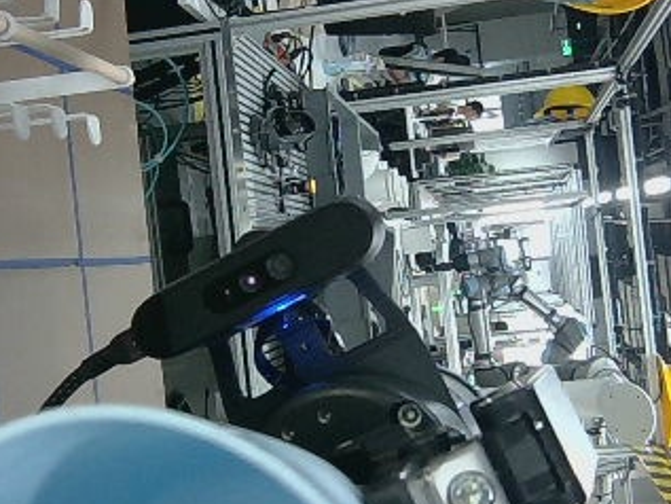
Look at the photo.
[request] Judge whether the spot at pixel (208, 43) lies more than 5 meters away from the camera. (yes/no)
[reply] no
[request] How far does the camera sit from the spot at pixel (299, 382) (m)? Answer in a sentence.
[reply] Relative to the camera, the spot at pixel (299, 382) sits at a depth of 0.29 meters.
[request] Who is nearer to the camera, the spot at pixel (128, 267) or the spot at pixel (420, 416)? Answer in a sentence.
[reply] In the depth comparison of the spot at pixel (128, 267) and the spot at pixel (420, 416), the closer one is the spot at pixel (420, 416).
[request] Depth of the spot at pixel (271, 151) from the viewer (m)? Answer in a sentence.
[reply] The camera sees the spot at pixel (271, 151) at a depth of 2.24 meters.
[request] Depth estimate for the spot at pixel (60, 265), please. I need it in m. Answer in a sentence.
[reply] The distance between the lens and the spot at pixel (60, 265) is 1.12 meters.
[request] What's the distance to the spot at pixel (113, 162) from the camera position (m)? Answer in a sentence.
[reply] From the viewpoint of this photo, the spot at pixel (113, 162) is 1.30 meters away.
